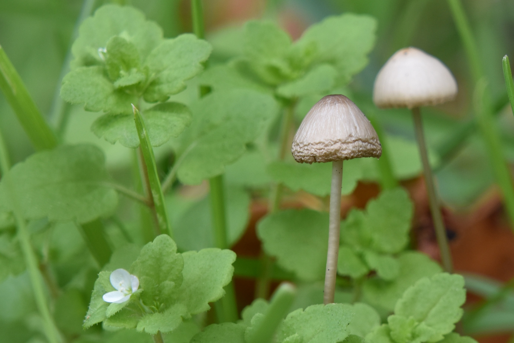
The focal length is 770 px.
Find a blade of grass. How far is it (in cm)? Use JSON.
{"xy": [152, 176], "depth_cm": 12.5}
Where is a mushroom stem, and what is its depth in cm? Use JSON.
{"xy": [431, 195], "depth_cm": 15.1}
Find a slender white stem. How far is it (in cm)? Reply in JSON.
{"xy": [333, 233], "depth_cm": 12.5}
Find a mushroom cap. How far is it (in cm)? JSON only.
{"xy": [335, 132], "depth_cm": 12.0}
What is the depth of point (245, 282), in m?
0.186
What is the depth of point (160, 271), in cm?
11.6
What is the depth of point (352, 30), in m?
0.159
